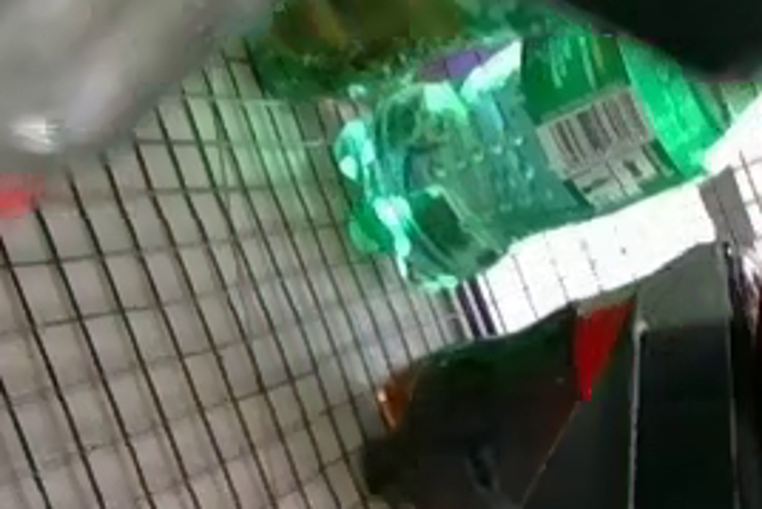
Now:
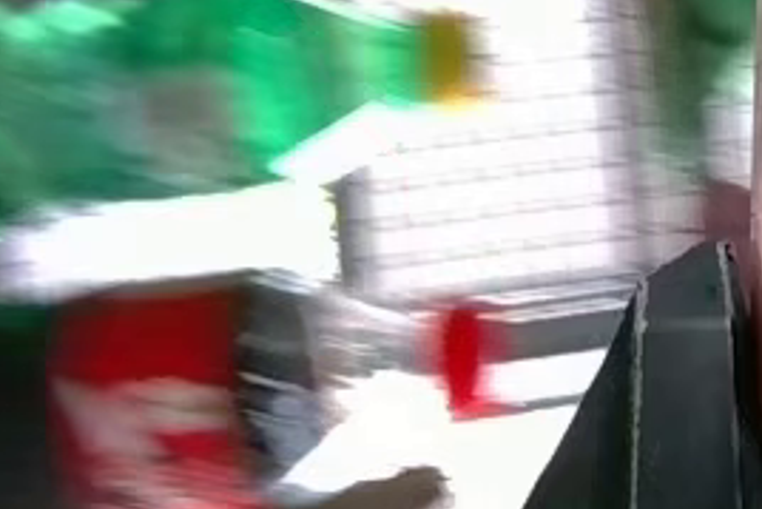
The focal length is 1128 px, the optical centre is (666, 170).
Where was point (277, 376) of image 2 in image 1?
hidden
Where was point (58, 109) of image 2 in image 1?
[495, 158]
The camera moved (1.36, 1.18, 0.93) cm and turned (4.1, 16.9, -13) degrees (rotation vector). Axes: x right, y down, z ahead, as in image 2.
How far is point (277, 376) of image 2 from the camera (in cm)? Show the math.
Same point in image 1: hidden, so can't triangulate
Depth ~ 25.5 cm
